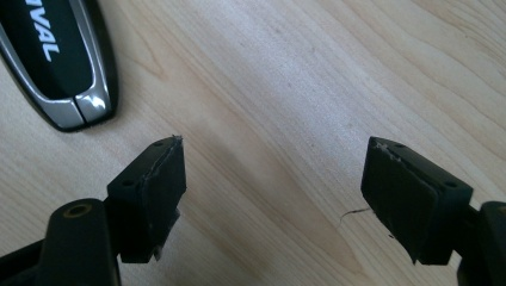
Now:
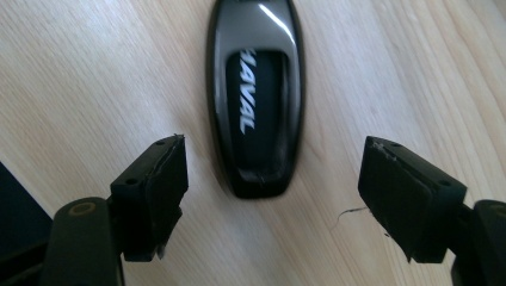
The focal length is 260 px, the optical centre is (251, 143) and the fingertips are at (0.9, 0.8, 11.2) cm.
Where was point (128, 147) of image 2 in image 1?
out of view
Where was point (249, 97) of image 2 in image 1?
[42, 21]
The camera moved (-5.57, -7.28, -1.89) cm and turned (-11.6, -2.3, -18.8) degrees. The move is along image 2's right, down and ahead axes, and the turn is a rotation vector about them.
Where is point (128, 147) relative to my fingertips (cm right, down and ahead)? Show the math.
Match in image 1: out of view, so can't triangulate
Depth by eye ≈ 12.3 cm
Right of the camera = (x − centre x) × depth ÷ focal length = (128 − 251) × 12.3 ÷ 260 = -5.8 cm
Down from the camera = (y − centre y) × depth ÷ focal length = (147 − 143) × 12.3 ÷ 260 = 0.2 cm
From the fingertips = (right, down, depth) − fingertips = (-5.8, 0.2, 12.3) − (0.9, 0.8, 11.2) = (-6.7, -0.6, 1.1) cm
Between the fingers? no
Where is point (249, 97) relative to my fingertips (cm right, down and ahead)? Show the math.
Match in image 1: (42, 21)
Lens distortion: small
Without the rotation = (42, 21) rotated by (11.6, 2.3, 18.8) degrees = (93, -116)
Shift in y = -116 − 97 = -213 px
Pixels from centre = -116 − 143 = -259 px
Depth = (focal length × move down − pixels from centre × move ahead) ÷ shift = (260 × (-7.28) − (-259) × (-1.89)) ÷ (-213) = (-1892.8 − 489.51) ÷ (-213) = -2382.31 ÷ (-213) = 11.2 cm
Right of the camera = (x − centre x) × depth ÷ focal length = (249 − 251) × 11.2 ÷ 260 = -0.1 cm
Down from the camera = (y − centre y) × depth ÷ focal length = (97 − 143) × 11.2 ÷ 260 = -2.0 cm
From the fingertips = (right, down, depth) − fingertips = (-0.1, -2.0, 11.2) − (0.9, 0.8, 11.2) = (-1.0, -2.8, 0.0) cm
Between the fingers? no
